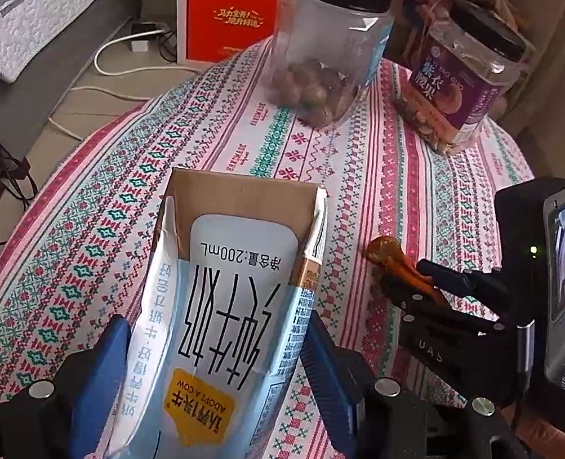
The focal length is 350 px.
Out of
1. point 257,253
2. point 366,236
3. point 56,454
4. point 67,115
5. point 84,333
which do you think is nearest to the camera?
point 56,454

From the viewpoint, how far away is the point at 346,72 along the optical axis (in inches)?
12.21

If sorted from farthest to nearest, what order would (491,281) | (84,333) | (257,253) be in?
(491,281) > (84,333) > (257,253)

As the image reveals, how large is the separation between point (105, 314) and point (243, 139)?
8.16 inches

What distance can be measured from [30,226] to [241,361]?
0.231 meters

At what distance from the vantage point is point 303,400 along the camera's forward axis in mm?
207

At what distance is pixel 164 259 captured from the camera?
10.7 cm

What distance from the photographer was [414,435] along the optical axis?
63 millimetres

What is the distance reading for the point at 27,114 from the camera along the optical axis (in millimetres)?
489

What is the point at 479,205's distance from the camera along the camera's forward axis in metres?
0.345

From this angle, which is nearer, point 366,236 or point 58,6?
point 366,236

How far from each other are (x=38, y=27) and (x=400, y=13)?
1.079 m

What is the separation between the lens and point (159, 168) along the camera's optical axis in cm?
28.5

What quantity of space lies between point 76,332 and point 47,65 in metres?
0.597

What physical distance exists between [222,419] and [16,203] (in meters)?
0.640

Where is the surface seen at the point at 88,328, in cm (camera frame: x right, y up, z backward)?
(-12.7, -6.7, -19.8)

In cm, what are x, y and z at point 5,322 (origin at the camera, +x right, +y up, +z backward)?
(-18.9, -6.7, -17.8)

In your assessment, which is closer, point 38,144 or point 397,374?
point 397,374

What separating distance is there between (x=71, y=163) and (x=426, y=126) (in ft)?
1.260

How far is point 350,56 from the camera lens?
0.291 metres

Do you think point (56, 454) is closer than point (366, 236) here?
Yes

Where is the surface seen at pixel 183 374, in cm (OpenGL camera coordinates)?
(-2.9, -4.4, -9.6)

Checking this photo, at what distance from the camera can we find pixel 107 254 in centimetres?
23.0
